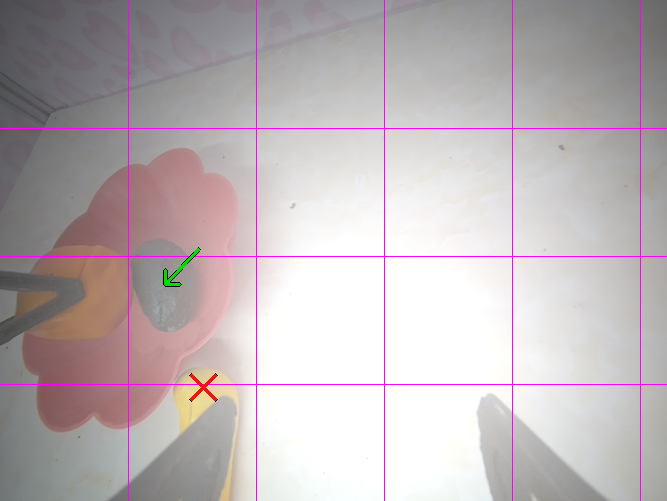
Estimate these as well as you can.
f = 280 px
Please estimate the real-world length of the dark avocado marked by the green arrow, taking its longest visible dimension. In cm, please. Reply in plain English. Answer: The real-world length of the dark avocado marked by the green arrow comes to approximately 8.5 centimeters.
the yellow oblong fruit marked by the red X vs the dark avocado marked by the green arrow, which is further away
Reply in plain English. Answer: Looking at the yellow oblong fruit marked by the red X and the dark avocado marked by the green arrow, the one further back is the dark avocado.
